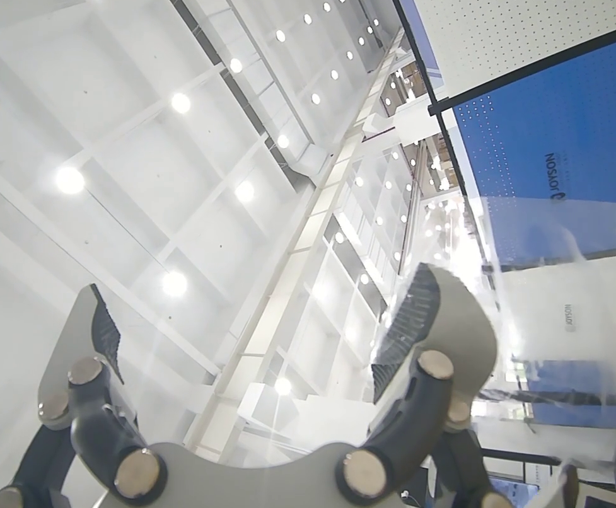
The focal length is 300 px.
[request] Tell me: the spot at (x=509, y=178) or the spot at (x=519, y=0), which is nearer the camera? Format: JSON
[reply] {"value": "spot at (x=519, y=0)"}
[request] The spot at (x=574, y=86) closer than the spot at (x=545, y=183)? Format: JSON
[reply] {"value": true}
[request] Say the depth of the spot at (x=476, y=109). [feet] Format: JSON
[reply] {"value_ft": 6.4}
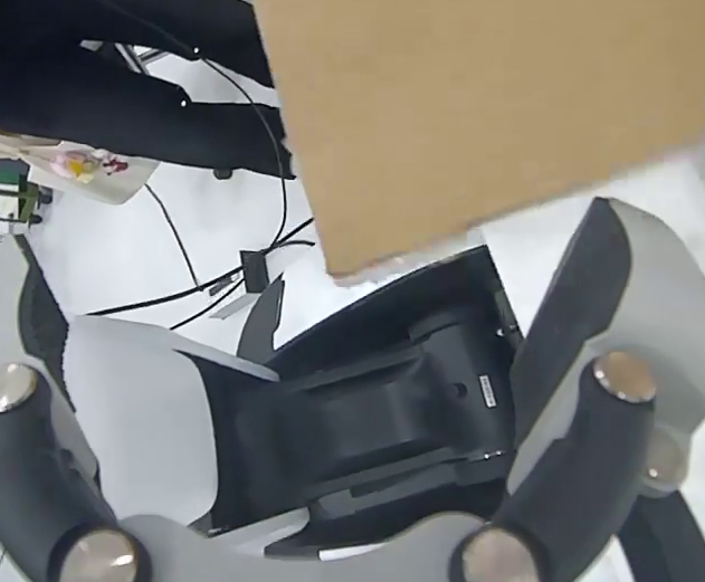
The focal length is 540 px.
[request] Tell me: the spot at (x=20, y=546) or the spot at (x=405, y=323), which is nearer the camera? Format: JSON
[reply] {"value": "spot at (x=20, y=546)"}
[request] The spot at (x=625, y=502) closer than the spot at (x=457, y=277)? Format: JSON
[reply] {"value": true}
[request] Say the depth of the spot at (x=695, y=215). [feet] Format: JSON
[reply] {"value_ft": 0.8}
